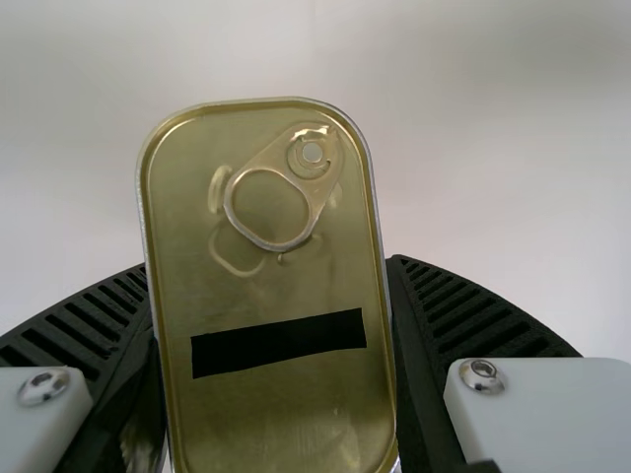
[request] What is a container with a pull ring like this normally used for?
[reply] Storing preserved food
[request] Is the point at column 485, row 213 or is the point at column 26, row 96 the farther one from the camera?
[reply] point at column 485, row 213
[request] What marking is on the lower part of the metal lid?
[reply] A solid black bar
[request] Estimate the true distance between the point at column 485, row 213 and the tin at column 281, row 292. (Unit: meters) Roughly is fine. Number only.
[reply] 0.26
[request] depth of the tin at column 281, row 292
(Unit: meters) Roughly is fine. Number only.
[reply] 0.09
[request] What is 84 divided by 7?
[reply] 12
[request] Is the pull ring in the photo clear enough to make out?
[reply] Yes, the ring is clear enough to make out easily.
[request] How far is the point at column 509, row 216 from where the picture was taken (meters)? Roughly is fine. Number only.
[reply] 0.31
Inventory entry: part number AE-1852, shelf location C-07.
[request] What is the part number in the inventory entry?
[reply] The part number is AE-1852.
